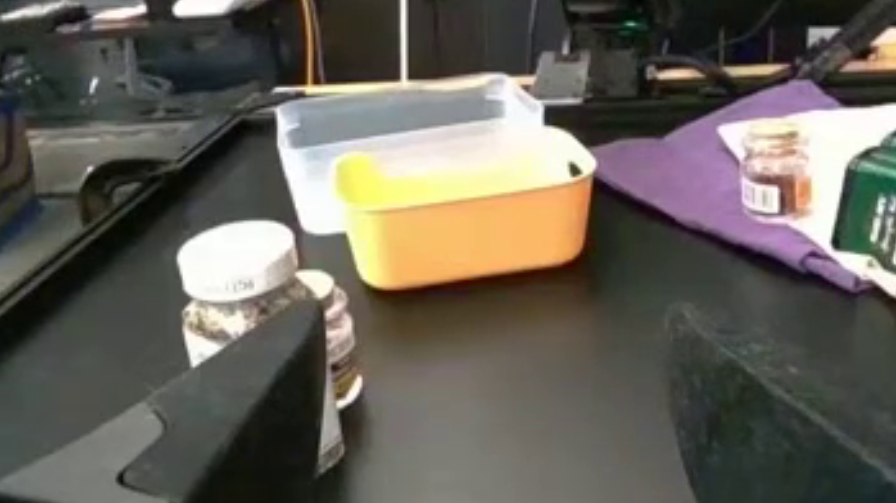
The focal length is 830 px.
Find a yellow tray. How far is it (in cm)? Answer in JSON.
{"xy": [465, 221], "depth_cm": 47.1}
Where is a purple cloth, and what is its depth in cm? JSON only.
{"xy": [676, 173], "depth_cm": 59.8}
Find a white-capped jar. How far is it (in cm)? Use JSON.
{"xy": [237, 260], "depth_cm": 31.3}
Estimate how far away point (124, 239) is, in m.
0.60
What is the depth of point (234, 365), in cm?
8.4
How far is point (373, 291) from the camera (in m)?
0.50
